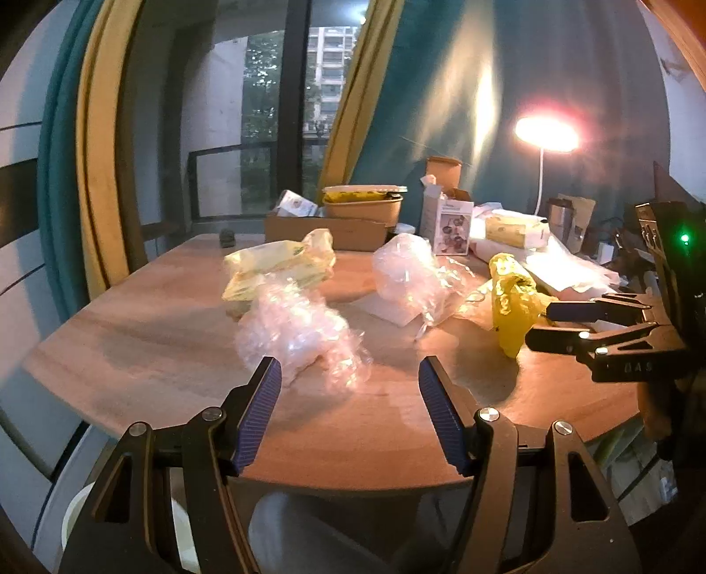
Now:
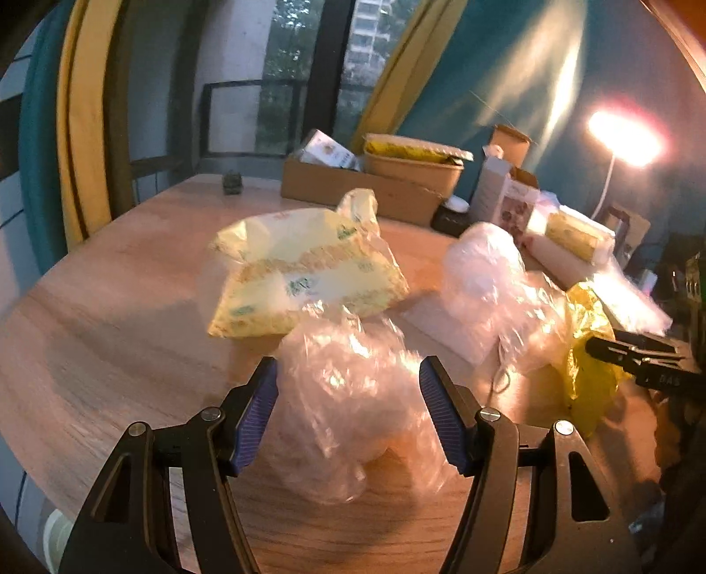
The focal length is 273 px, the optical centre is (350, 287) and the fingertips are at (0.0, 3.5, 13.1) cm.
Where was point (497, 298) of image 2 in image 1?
[409, 279]
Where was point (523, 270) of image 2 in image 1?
[432, 258]
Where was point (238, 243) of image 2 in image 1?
[236, 263]
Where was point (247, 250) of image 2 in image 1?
[243, 265]
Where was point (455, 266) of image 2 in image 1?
[379, 265]
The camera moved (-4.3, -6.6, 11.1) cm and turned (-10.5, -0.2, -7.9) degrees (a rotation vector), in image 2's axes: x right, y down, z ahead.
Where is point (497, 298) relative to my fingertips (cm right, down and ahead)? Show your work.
Match in image 1: (409, 279)
Lens distortion: too large to triangulate
Depth by eye: about 19.1 cm
Right of the camera: about 11.4 cm
Down from the camera: about 0.8 cm
Offset = (right, down, depth) - fingertips = (11.4, 0.8, 19.1) - (0.0, 3.5, 13.1) = (11.4, -2.7, 6.0) cm
Between the fingers? no
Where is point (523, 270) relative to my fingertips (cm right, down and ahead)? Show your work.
Match in image 1: (432, 258)
Lens distortion: too large to triangulate
Depth by eye: about 20.5 cm
Right of the camera: about 15.2 cm
Down from the camera: about -1.5 cm
Offset = (right, down, depth) - fingertips = (15.2, -1.5, 20.5) - (0.0, 3.5, 13.1) = (15.2, -5.0, 7.4) cm
Between the fingers? no
